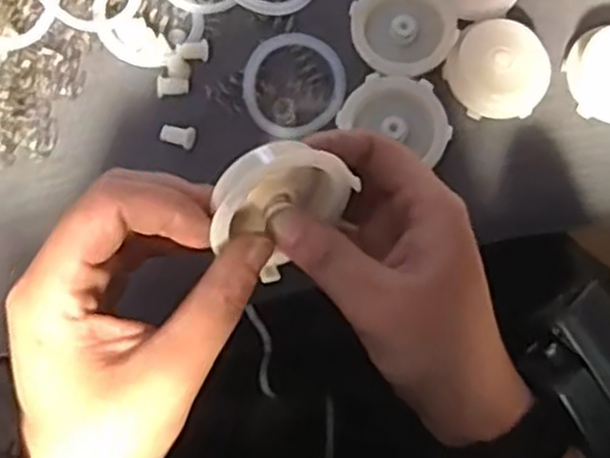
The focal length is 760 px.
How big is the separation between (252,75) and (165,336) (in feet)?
0.580

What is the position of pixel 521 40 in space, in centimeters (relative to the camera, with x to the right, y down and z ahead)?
(11.4, -9.9, 37.8)

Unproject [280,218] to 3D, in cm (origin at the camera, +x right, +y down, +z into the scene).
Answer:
(-0.7, -0.5, 27.0)

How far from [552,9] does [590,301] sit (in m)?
0.188

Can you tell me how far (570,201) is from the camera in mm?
382

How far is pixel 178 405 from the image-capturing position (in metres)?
0.255

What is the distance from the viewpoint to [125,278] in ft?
0.991

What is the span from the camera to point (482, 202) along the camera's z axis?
1.263 ft

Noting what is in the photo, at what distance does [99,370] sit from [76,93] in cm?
19.9

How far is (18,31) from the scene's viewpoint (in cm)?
40.6

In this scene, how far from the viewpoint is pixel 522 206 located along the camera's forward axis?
387 mm

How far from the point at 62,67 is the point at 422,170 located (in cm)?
22.1

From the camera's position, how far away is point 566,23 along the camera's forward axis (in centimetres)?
39.4

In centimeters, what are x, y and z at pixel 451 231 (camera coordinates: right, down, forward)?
(5.4, 0.0, 27.1)

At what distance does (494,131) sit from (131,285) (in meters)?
0.198

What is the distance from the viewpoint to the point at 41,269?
0.796ft

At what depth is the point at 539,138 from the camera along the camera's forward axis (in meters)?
0.383
